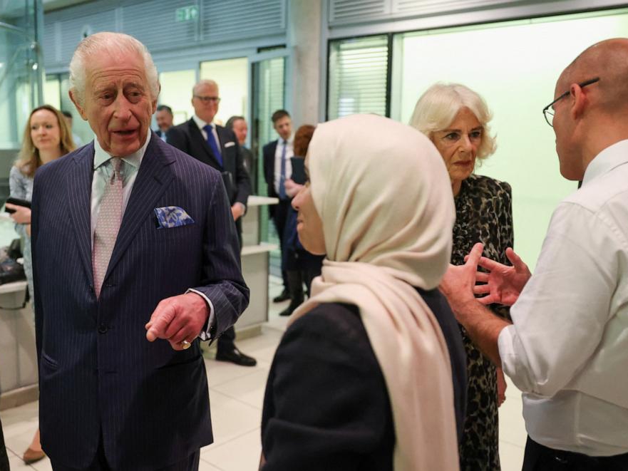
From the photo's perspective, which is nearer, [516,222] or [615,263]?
[615,263]

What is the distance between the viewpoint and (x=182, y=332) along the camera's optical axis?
4.58ft

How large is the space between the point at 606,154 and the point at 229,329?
353cm

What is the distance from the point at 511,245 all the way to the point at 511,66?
4192mm

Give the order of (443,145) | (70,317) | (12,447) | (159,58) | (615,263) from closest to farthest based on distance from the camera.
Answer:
(615,263) → (70,317) → (443,145) → (12,447) → (159,58)

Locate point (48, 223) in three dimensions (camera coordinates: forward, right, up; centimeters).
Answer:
(156, -71, 3)

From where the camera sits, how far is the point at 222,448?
327 centimetres

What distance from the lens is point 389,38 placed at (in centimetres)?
647

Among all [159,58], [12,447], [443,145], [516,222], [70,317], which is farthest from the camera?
[159,58]

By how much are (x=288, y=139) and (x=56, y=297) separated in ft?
17.5

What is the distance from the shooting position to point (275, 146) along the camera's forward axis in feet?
22.3

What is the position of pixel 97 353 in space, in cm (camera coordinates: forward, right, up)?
(147, -54, -30)

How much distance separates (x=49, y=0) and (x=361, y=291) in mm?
11756

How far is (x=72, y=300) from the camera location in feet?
4.85

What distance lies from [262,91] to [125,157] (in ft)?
21.0

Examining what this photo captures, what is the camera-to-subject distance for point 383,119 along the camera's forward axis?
3.30 ft

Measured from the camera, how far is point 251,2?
7.78 m

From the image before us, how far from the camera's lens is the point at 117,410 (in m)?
1.46

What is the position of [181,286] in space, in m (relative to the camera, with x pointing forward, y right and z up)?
(1.56, -0.35, -0.14)

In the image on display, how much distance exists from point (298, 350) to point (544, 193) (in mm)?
5142

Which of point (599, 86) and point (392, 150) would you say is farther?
point (599, 86)

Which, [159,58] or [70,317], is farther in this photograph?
[159,58]

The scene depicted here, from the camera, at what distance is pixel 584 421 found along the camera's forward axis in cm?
128
